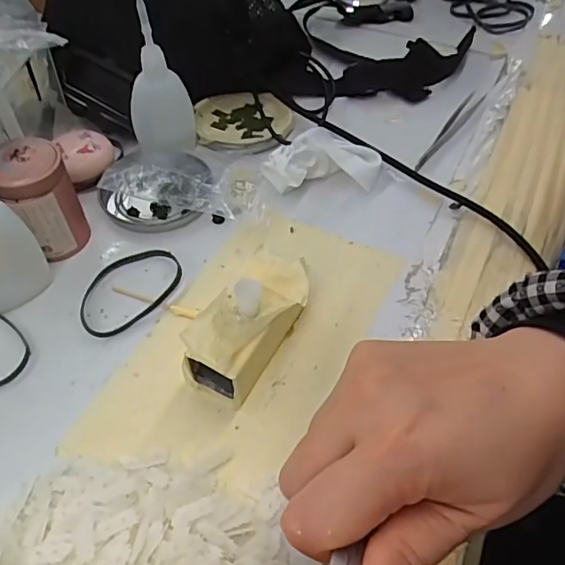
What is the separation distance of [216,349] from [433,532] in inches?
5.18

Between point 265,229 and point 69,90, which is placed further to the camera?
point 69,90

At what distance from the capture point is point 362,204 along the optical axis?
0.38 meters

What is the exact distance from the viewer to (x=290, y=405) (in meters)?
0.28

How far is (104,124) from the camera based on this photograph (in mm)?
431

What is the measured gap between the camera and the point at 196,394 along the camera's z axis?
0.28 meters

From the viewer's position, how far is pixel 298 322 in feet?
1.03

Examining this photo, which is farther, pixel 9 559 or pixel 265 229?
pixel 265 229

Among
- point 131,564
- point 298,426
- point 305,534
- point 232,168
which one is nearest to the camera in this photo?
point 305,534

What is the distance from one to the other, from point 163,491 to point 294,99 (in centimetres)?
34.9

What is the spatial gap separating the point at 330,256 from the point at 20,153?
0.647 ft

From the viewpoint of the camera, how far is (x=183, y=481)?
0.24 metres

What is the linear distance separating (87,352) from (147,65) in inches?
7.95

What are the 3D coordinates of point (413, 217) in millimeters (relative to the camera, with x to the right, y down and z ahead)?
(92, -46, 374)

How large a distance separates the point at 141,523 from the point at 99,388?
3.36 inches

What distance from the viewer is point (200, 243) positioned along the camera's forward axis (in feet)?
1.17

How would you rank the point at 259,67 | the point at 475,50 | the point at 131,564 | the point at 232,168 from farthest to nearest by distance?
1. the point at 475,50
2. the point at 259,67
3. the point at 232,168
4. the point at 131,564

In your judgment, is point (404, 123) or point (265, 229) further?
point (404, 123)

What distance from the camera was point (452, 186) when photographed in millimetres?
393

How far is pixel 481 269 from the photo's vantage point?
339 mm

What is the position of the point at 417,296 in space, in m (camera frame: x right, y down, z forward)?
(0.083, 0.008, 0.328)

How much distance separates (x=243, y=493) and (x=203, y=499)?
0.02m

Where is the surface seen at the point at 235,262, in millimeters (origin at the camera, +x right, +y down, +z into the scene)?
(-26, -11, 302)
